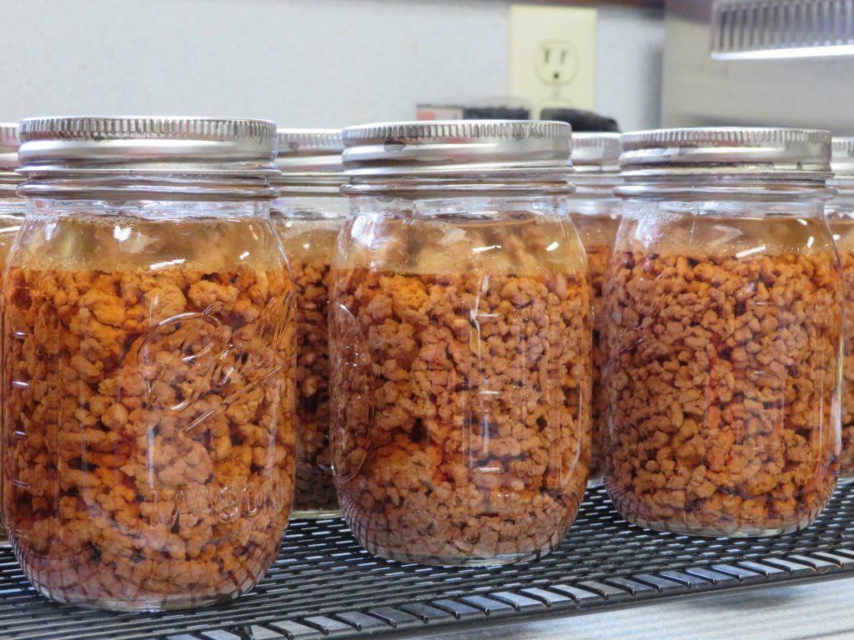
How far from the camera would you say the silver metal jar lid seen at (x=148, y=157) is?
Around 18.9 inches.
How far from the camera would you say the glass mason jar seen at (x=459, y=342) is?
Around 20.7 inches.
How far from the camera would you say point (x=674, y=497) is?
Around 22.5 inches.
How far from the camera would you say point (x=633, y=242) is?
Around 23.1 inches.
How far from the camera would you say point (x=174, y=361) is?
Around 19.1 inches.
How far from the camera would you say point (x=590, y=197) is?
Around 25.3 inches.
